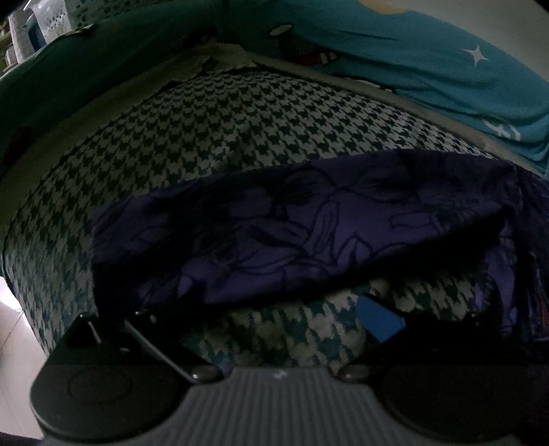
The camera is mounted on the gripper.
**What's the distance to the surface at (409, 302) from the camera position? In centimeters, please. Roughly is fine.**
16 centimeters, roughly.

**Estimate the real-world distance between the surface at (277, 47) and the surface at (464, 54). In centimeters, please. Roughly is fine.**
Around 33 centimeters.

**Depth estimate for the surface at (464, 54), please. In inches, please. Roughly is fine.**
It's about 9 inches away.

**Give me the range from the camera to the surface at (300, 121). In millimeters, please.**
Around 277 millimeters.

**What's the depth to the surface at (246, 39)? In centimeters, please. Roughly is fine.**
Roughly 39 centimeters.

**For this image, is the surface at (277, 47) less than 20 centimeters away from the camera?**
Nope

